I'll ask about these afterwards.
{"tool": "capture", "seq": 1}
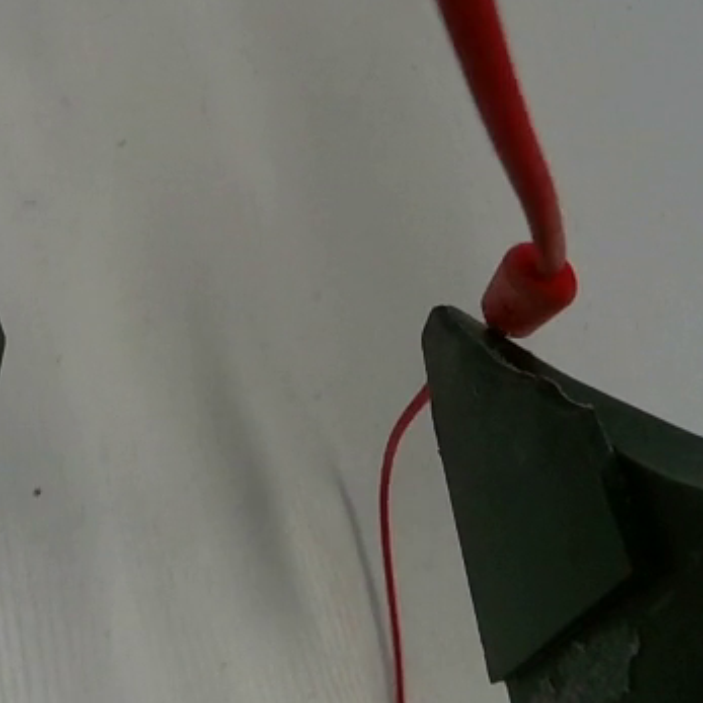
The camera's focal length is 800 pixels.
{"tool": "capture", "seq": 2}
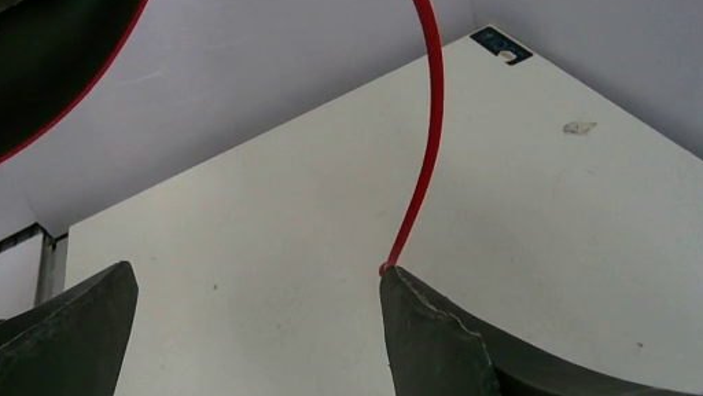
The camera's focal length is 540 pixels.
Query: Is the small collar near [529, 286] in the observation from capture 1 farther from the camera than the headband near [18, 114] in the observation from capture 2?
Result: no
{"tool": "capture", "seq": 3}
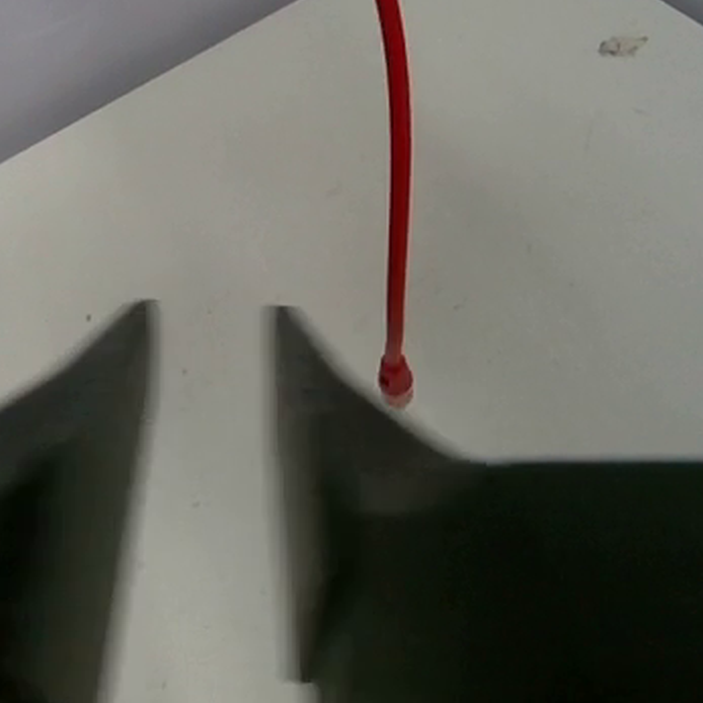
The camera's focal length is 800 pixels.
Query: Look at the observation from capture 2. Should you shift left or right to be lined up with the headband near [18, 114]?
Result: left
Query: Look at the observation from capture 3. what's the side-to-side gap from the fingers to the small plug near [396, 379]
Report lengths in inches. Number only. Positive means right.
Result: +3.7
